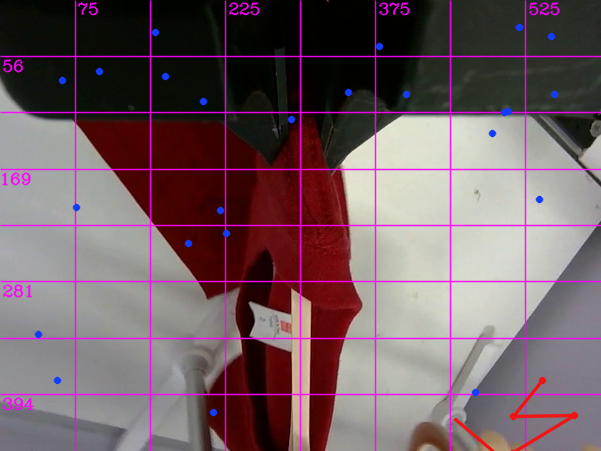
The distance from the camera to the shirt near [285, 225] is 11.4 centimetres.
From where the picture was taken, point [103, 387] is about 49.9 centimetres away.
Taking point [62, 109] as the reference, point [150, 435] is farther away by 48.9 centimetres.
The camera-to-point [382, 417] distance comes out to 67.9 centimetres.
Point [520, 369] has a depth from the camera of 70.8 centimetres.
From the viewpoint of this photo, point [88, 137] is 39.0 centimetres away.
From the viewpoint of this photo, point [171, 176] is 41.1 centimetres away.
